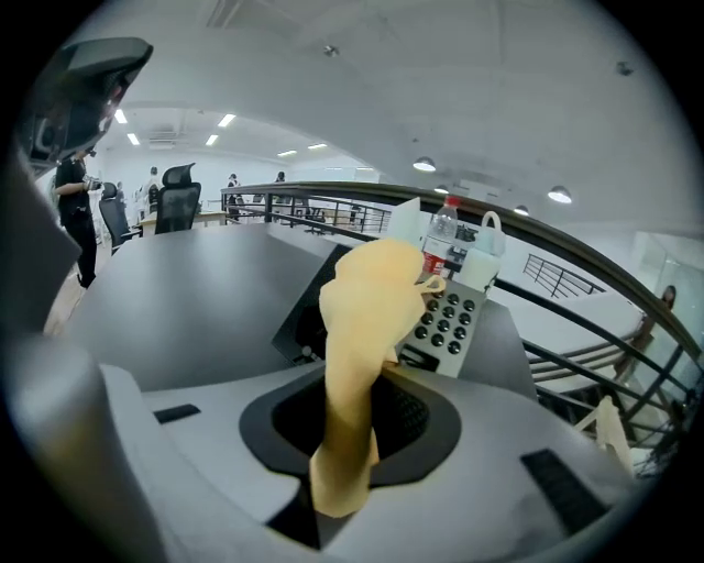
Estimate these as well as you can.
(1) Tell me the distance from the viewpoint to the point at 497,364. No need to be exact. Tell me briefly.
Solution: The point at 497,364 sits about 20 cm away.
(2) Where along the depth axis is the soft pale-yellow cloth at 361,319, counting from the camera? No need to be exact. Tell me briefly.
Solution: Its depth is about 10 cm.
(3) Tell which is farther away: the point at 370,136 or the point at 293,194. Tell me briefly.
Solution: The more distant is the point at 370,136.
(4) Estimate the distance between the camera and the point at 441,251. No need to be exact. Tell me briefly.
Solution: 35 cm from the camera.
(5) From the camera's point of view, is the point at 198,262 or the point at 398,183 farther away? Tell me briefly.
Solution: The point at 398,183 sits farther back.
